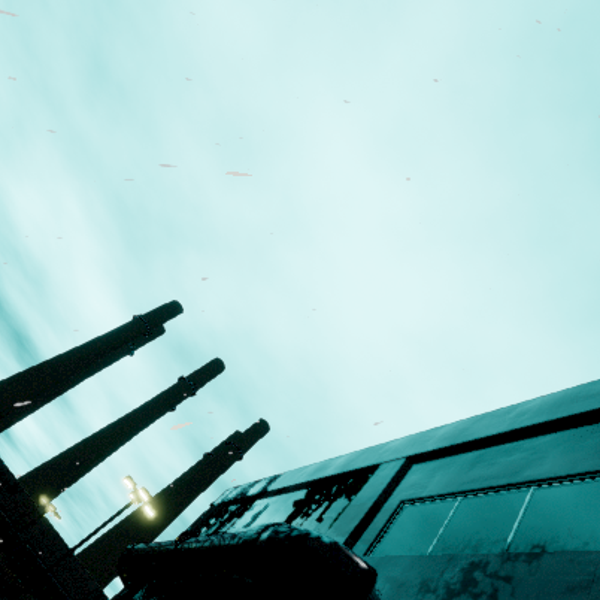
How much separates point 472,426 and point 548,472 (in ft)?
8.98

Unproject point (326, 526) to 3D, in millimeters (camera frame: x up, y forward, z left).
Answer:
(-5340, 10706, -654)

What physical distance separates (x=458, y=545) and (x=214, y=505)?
47.1ft

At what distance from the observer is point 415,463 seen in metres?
10.5

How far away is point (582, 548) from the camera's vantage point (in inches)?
214

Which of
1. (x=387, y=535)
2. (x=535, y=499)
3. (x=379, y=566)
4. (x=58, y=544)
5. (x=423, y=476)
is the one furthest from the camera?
(x=58, y=544)

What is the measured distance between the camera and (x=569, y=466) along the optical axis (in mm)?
6824

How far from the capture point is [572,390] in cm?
833

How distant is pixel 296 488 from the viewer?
14.5m

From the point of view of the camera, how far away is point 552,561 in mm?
5380

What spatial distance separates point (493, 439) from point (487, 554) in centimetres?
295

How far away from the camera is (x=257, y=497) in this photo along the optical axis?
1646cm

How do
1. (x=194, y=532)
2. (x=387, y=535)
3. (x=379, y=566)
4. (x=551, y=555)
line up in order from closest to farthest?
(x=551, y=555)
(x=379, y=566)
(x=387, y=535)
(x=194, y=532)

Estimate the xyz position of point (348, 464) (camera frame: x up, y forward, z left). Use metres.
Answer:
(-4.64, 12.74, -1.39)

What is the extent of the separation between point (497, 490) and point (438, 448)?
2.32m

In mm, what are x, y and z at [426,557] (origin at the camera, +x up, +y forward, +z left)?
(-4122, 7129, -2019)

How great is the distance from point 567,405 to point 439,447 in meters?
2.90

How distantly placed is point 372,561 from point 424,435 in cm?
375

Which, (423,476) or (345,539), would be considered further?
(423,476)

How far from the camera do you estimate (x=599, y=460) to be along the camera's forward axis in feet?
21.3

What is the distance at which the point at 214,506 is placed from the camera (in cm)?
1902

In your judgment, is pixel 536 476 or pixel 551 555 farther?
pixel 536 476
